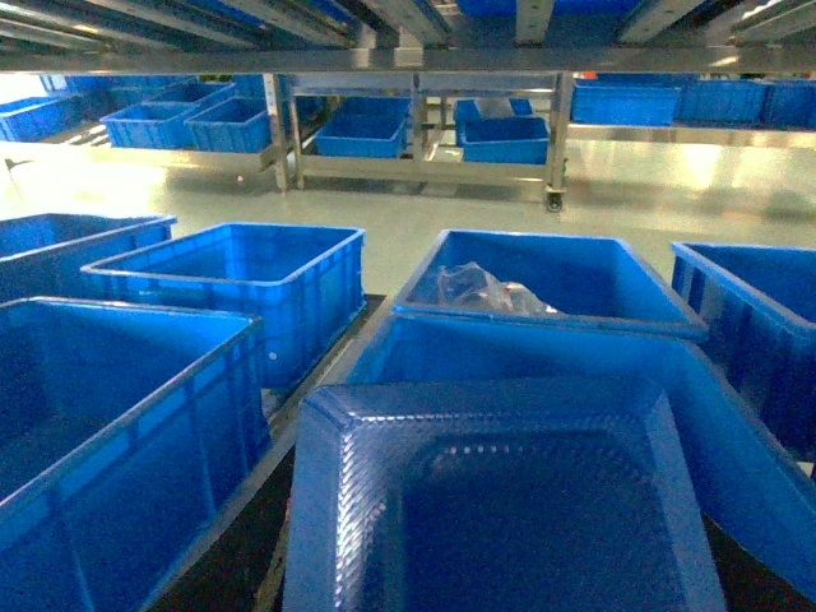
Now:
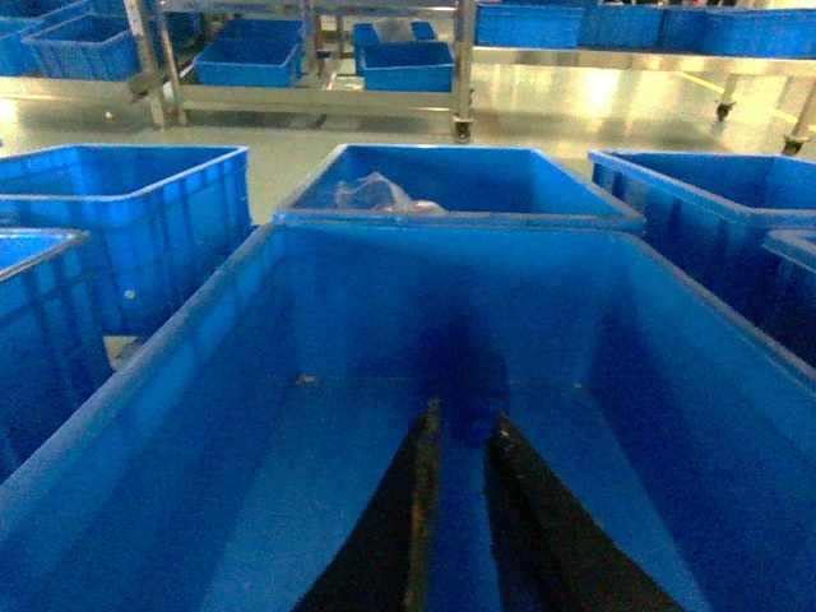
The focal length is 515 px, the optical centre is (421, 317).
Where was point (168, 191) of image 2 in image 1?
[308, 273]
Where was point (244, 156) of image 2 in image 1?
[361, 238]
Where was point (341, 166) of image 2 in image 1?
[443, 252]
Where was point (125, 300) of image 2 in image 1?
[269, 360]
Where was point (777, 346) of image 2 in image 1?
[792, 460]
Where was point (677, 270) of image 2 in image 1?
[725, 382]
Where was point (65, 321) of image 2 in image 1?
[242, 383]
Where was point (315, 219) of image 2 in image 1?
[425, 313]
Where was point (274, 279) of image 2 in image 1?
[393, 361]
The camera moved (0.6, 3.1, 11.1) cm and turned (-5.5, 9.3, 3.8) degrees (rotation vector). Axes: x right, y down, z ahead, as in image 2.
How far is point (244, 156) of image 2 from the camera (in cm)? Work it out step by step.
Match in image 1: (361, 238)
Lens distortion: small
Corrected for the turn = (361, 238) rotated by (5.5, -9.3, -3.8) degrees = (265, 190)
Disparity in y = 190 - 156 = 34 px
Pixels from centre = 190 - 317 = -127 px
Depth = (focal length * move down - pixels from centre * move ahead) / disparity = (515 * 3.1 - (-127) * 11.1) / 34 = (1596.5 - (-1409.7)) / 34 = 3006.2 / 34 = 88.4 cm
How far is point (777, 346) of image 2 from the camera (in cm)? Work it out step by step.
Match in image 1: (792, 460)
Lens distortion: small
Corrected for the turn = (792, 460) rotated by (5.5, -9.3, -3.8) degrees = (678, 378)
Disparity in x = 678 - 777 = -99 px
Pixels from centre = 678 - 421 = 257 px
Depth = (focal length * move right - pixels from centre * move ahead) / disparity = (515 * 0.6 - 257 * 11.1) / (-99) = (309 - 2852.7) / (-99) = -2543.7 / (-99) = 25.7 cm
